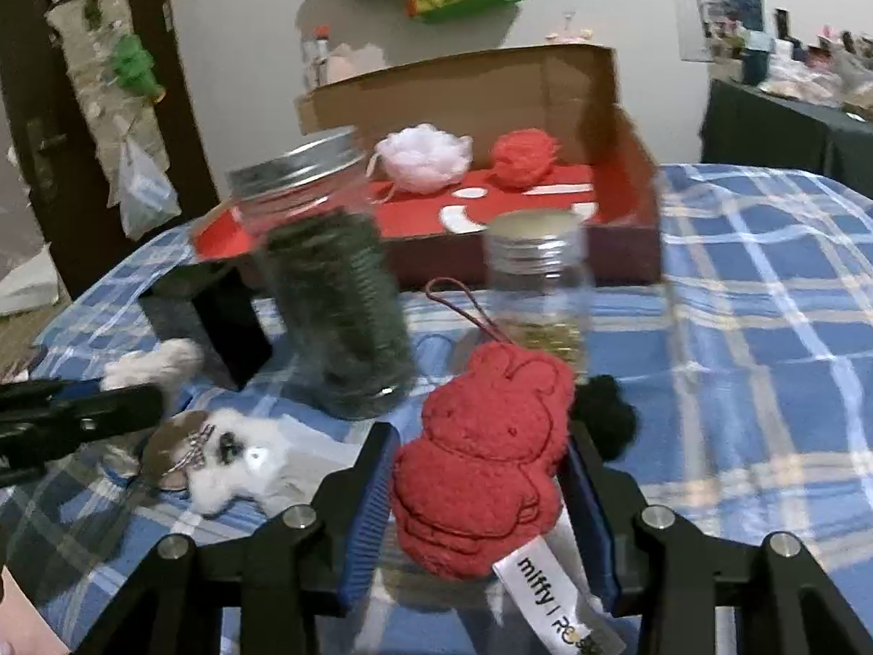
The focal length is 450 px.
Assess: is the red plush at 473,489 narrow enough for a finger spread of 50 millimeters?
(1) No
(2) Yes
(2)
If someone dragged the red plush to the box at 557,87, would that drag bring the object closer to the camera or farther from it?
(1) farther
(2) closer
(1)
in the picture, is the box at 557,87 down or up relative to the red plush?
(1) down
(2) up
(2)
